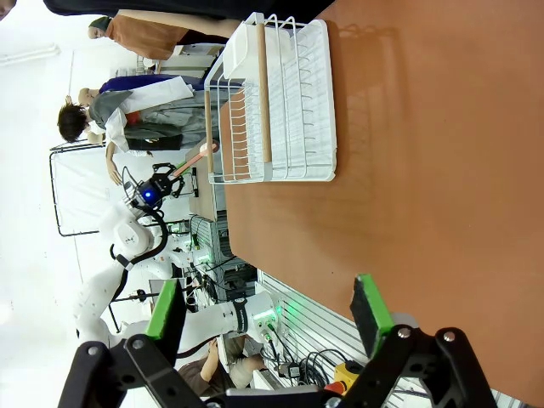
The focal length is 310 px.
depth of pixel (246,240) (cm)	105.4
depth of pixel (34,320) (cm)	275.5
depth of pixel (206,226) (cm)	236.5
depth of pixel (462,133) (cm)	30.7
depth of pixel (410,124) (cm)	38.2
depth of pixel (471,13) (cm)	25.2
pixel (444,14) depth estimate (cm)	28.7
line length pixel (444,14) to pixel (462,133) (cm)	15.6
